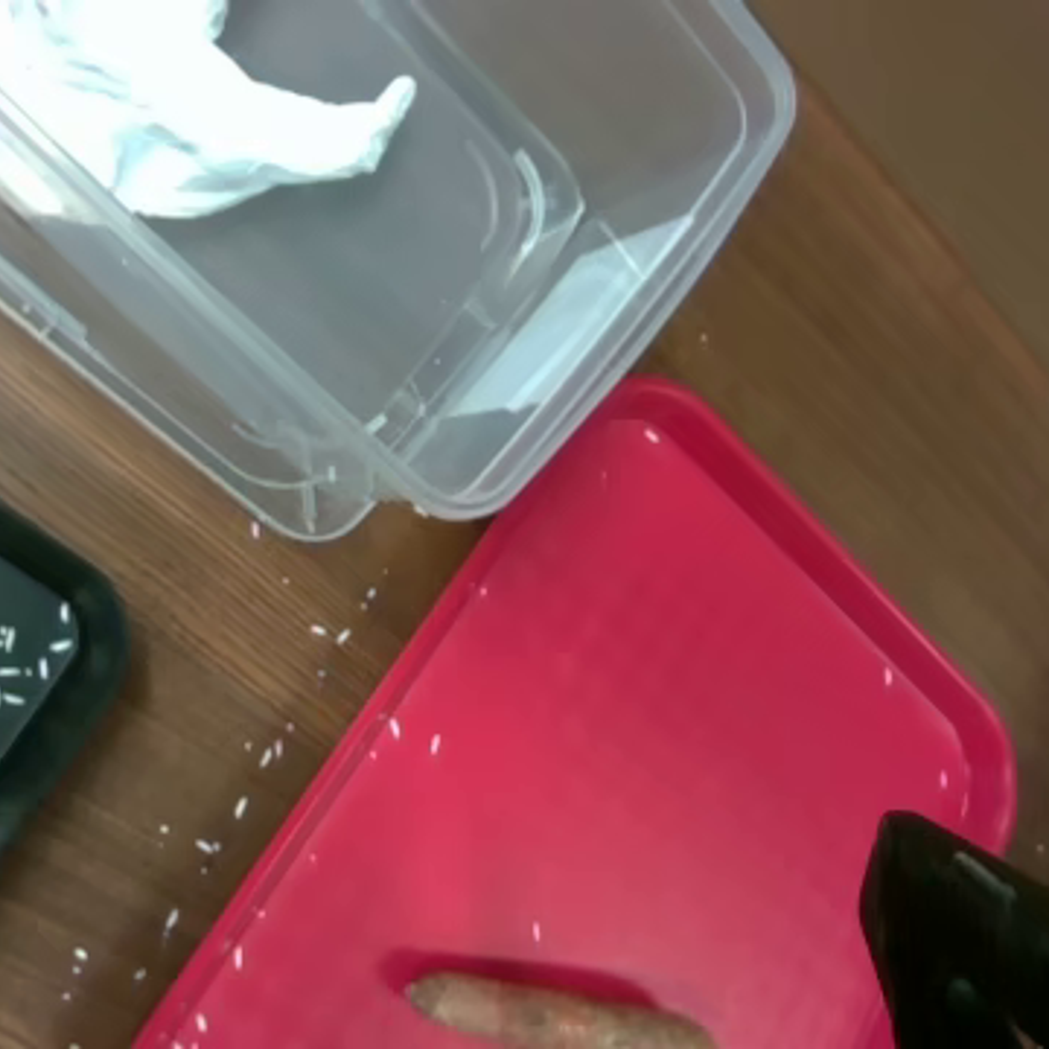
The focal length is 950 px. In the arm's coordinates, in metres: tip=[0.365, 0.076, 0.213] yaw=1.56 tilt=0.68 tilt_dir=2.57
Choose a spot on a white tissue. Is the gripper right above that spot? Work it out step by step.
White tissue: pixel (187, 135)
Going straight down, the gripper lands at: (130, 701)
Error right in the image ≈ 0.008 m
Error up in the image ≈ 0.181 m
Image right, in the arm's axes = (cos(yaw), sin(yaw)) = (cos(1.56), sin(1.56)) = (0.011, 1.000)
Image up, in the arm's axes = (-sin(yaw), cos(yaw)) = (-1.000, 0.011)
Move = error right × image right + error up × image up = 0.008 × (0.011, 1.000) + 0.181 × (-1.000, 0.011) = (-0.181, 0.010) m
New position = tip + move = (0.365, 0.076) + (-0.181, 0.010) = (0.184, 0.086) m
Distance to move = √((-0.181)² + 0.010²) = 0.181 m
Lined up (within 0.02 m)? 0.181 ≥ 0.02, so no
